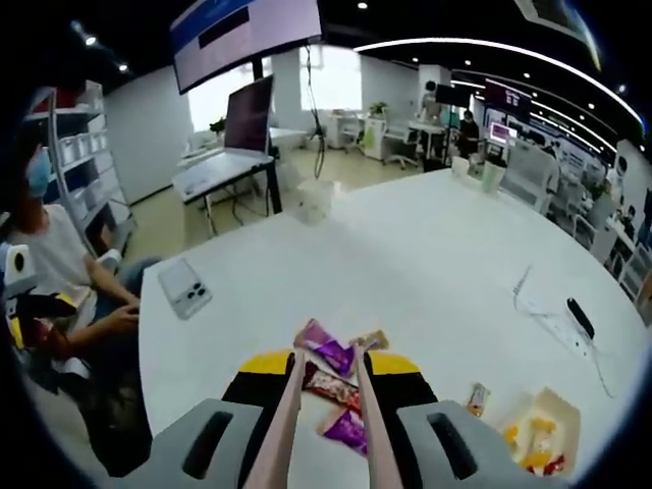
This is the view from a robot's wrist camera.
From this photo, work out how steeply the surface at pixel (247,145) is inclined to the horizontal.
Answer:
Roughly 76°.
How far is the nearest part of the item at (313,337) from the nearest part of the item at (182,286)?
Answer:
Roughly 15 centimeters.
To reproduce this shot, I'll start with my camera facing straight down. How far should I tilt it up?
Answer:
Roughly 53°.
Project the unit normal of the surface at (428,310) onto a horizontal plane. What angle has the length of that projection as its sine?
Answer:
Roughly 0°.
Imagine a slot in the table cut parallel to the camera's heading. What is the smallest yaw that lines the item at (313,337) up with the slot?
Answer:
Roughly 44°.
